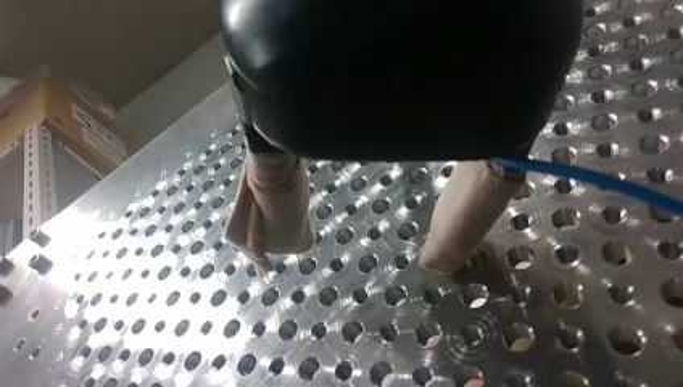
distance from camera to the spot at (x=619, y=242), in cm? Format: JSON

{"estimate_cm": 15.1}

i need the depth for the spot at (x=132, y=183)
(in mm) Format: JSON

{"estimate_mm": 317}

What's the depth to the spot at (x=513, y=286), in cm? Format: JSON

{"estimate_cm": 15.8}

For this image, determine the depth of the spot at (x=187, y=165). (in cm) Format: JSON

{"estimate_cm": 30.0}

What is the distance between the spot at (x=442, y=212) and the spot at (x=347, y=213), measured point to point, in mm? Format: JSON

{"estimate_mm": 71}

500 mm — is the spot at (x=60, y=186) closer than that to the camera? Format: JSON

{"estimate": false}

